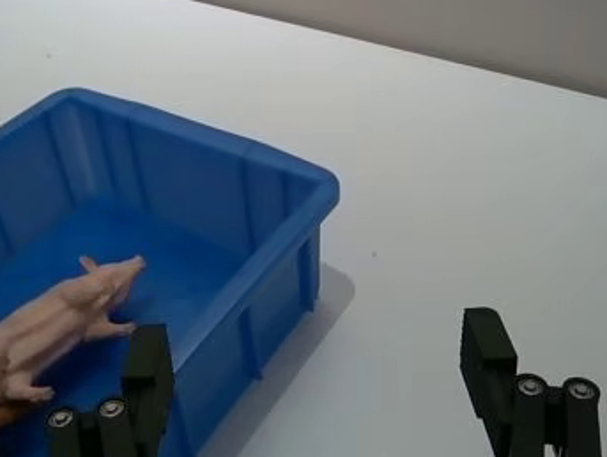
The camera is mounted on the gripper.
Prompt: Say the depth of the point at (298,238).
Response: The depth is 293 millimeters.

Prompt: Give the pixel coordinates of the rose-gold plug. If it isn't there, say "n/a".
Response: n/a

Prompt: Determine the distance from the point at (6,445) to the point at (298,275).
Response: Just about 143 millimeters.

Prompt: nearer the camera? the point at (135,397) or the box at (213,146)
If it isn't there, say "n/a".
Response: The point at (135,397) sits closer.

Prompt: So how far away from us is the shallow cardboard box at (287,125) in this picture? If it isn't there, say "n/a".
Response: n/a

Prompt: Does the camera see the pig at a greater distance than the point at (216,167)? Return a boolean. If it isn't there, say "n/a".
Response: false

